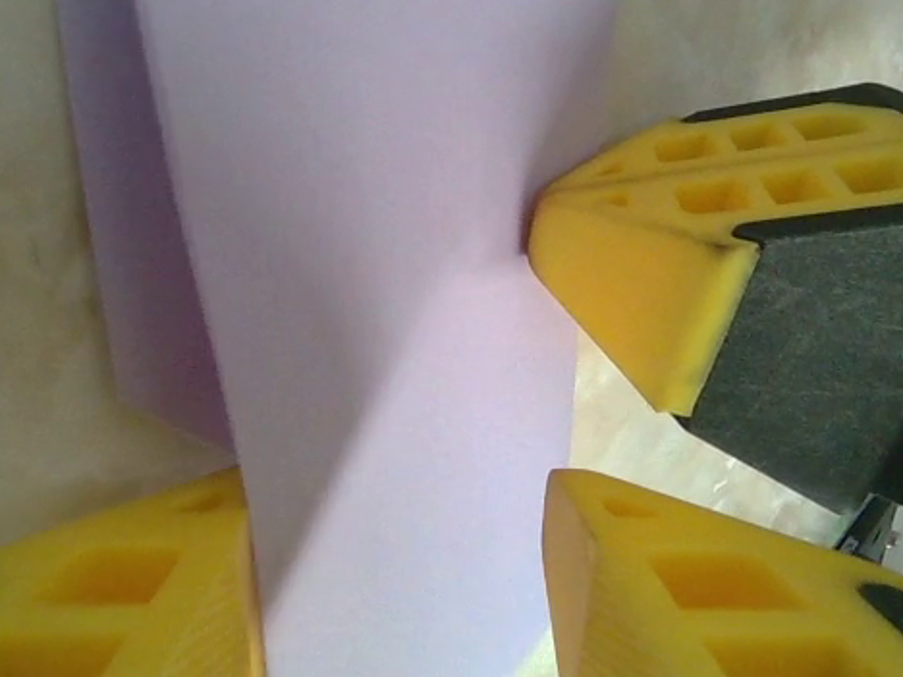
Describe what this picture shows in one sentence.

A close-up of a pale purple, flat-sided object between two yellow gripper fingers, with another yellow and black gripper-like tool touching it from the right, above a light mottled surface.

How far from the tips of my gripper is the point at (383, 49) (millimetres)? Return JSON.

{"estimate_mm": 59}

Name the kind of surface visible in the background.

A pale, mottled beige surface

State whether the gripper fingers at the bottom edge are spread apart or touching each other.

Spread apart

